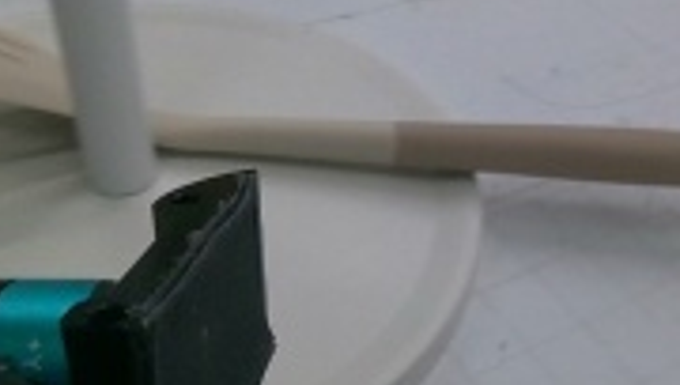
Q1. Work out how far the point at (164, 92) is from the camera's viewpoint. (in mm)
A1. 287 millimetres

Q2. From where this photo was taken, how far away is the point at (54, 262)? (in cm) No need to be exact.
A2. 23 centimetres

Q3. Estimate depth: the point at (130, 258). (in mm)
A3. 228 millimetres

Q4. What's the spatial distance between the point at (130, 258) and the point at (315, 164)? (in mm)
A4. 64 millimetres

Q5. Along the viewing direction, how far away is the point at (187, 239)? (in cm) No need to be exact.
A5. 9 centimetres

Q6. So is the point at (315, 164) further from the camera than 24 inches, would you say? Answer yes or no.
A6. no

